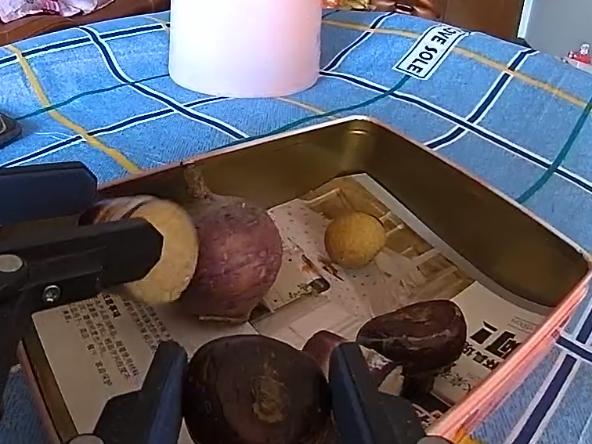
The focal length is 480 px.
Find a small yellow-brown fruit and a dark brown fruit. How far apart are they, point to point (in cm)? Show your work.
Small yellow-brown fruit: pixel (355, 238), depth ≈ 21.1 cm
Dark brown fruit: pixel (255, 397), depth ≈ 11.0 cm
Offset across the image ≈ 5.8 cm
Depth offset = 21.1 − 11.0 = 10.1 cm
Distance = √(offset across the image² + depth offset²) = √(5.8² + 10.1²) = 11.6 cm
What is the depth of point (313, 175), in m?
0.261
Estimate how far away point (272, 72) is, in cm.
37.9
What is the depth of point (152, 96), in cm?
37.9
